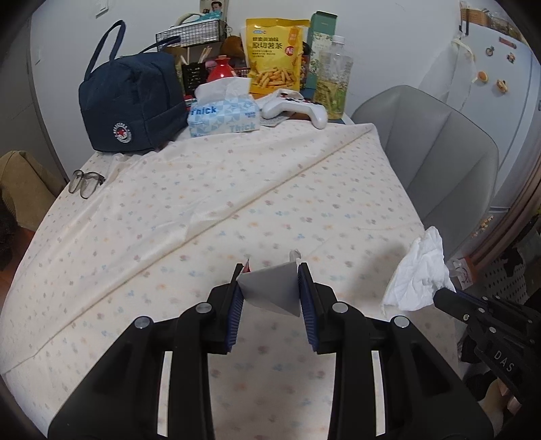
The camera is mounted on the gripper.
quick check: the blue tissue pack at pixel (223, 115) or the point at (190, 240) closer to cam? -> the point at (190, 240)
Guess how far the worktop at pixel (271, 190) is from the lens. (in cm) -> 28.2 cm
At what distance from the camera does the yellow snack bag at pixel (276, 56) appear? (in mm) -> 521 mm
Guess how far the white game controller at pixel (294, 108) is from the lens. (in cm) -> 43.3 cm
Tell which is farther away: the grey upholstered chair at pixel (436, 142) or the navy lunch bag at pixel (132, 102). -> the grey upholstered chair
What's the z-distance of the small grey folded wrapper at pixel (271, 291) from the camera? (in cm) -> 9.6 cm
